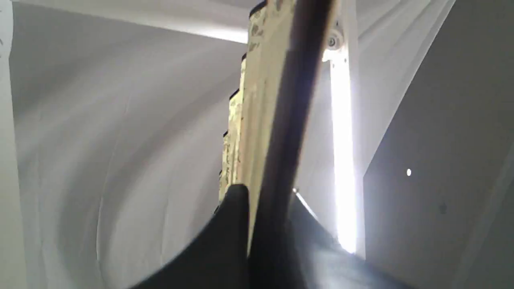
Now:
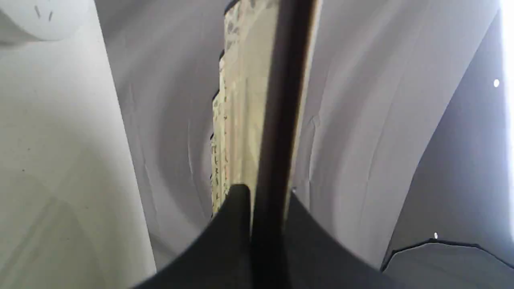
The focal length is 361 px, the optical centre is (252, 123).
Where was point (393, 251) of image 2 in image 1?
out of view
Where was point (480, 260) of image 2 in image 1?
out of view
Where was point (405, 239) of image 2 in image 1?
out of view
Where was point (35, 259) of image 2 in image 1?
out of view
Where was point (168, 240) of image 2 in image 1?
out of view
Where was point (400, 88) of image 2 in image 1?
[316, 170]
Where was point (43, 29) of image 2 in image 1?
out of view
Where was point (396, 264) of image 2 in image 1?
out of view
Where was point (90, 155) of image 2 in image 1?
out of view
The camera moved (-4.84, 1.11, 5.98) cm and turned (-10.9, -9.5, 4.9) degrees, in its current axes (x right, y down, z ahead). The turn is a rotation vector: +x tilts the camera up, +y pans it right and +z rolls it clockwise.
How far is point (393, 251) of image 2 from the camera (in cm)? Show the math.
Match in image 1: out of view, so can't triangulate
Depth by eye ≈ 206.5 cm
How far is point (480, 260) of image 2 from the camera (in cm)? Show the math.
Match in image 1: out of view, so can't triangulate
Depth by eye ≈ 201.0 cm
